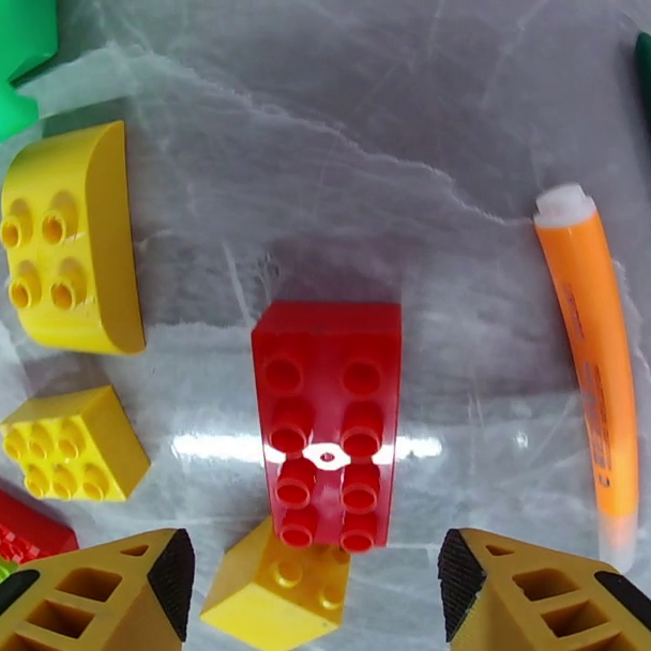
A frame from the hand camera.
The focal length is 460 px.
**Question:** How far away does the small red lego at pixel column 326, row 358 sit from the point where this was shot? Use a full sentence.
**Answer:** The estimated depth of the small red lego at pixel column 326, row 358 from the camera is 9.2 cm.

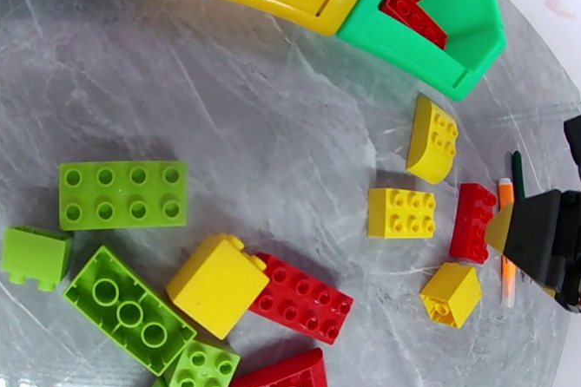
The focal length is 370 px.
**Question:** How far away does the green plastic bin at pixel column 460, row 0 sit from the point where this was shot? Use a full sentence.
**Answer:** The estimated depth of the green plastic bin at pixel column 460, row 0 from the camera is 21.9 cm.

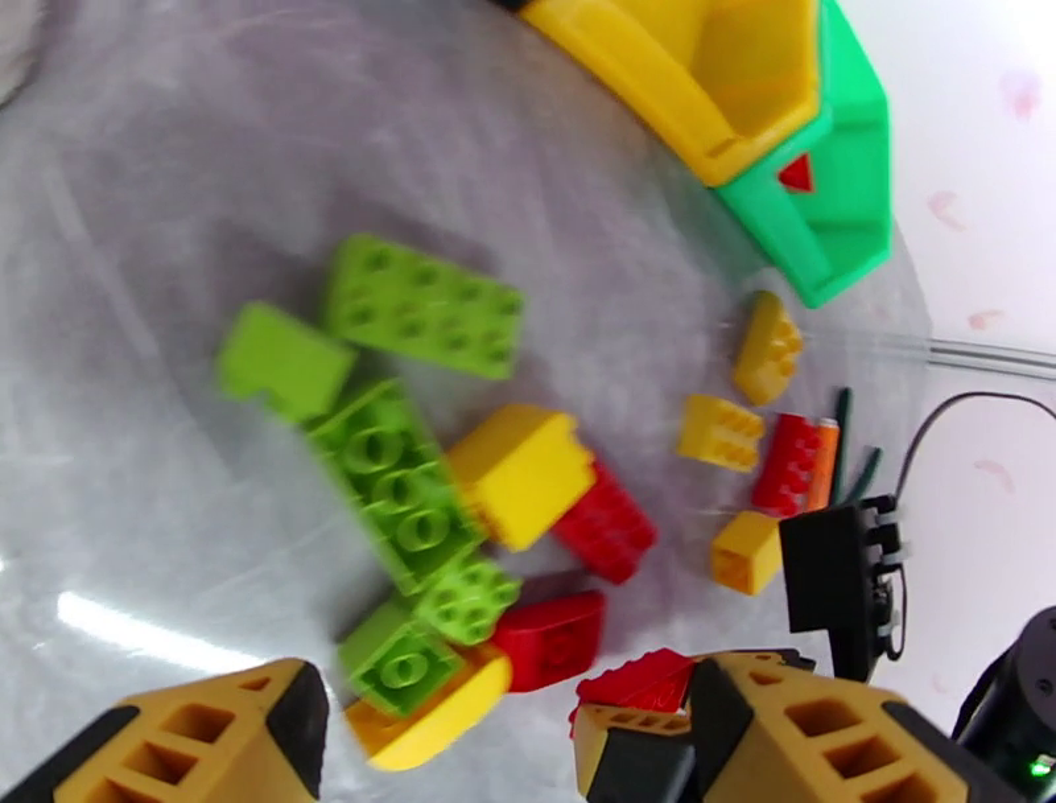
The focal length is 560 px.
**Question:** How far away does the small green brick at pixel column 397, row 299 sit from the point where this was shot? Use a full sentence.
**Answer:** The estimated depth of the small green brick at pixel column 397, row 299 from the camera is 16.0 cm.

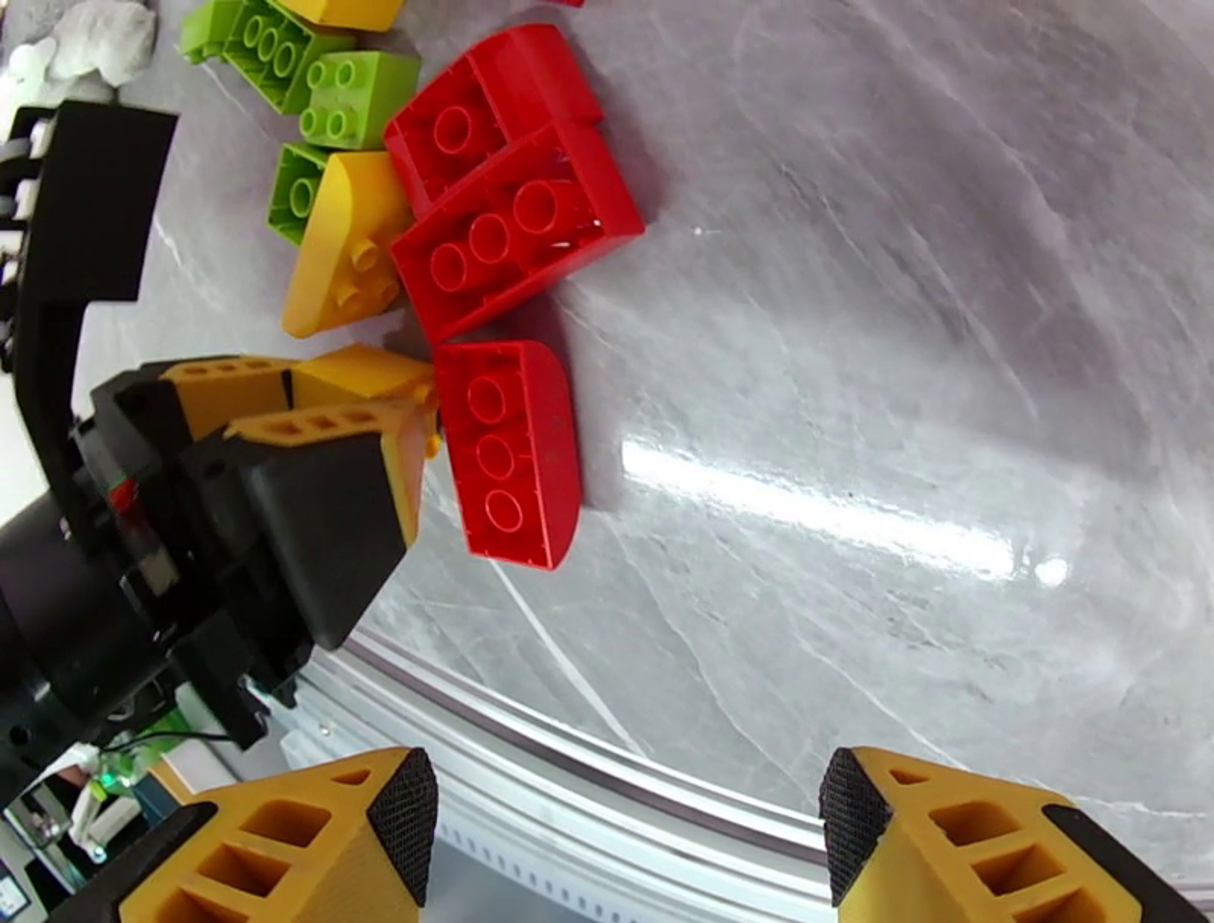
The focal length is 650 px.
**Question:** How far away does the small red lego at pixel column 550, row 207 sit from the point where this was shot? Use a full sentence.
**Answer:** The estimated depth of the small red lego at pixel column 550, row 207 from the camera is 14.1 cm.

